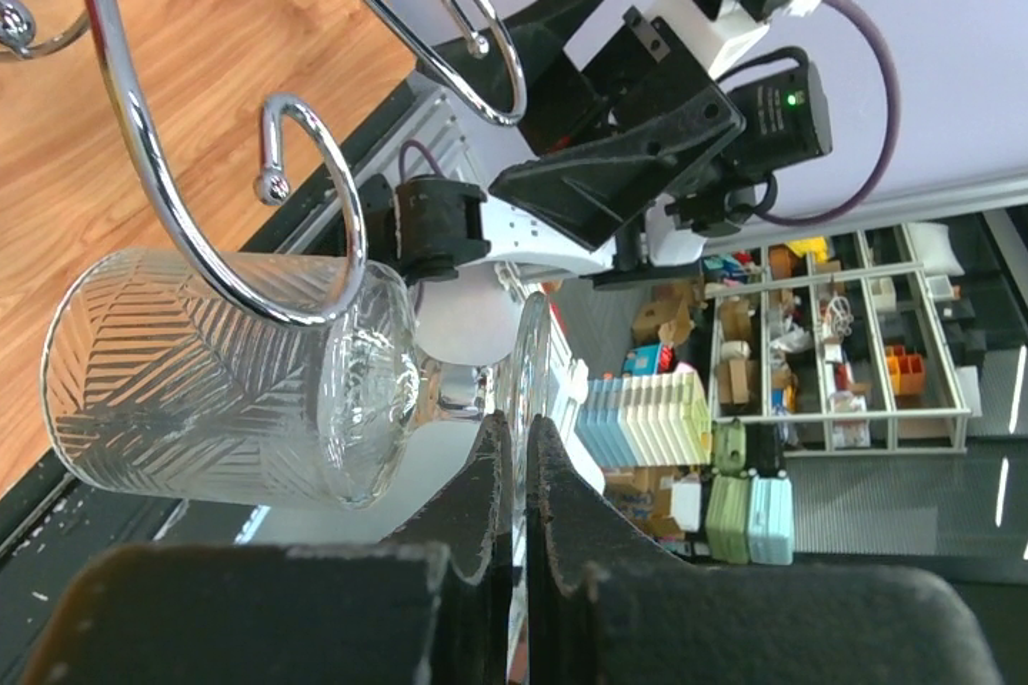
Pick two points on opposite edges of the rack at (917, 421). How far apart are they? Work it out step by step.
Real span ≈ 132.2 cm
Opposite edges: (836, 271), (840, 454)
Span in the image = √((840 − 836)² + (454 − 271)²) = 183 px
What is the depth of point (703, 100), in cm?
30.0
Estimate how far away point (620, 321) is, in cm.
413.7
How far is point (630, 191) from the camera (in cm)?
32.2
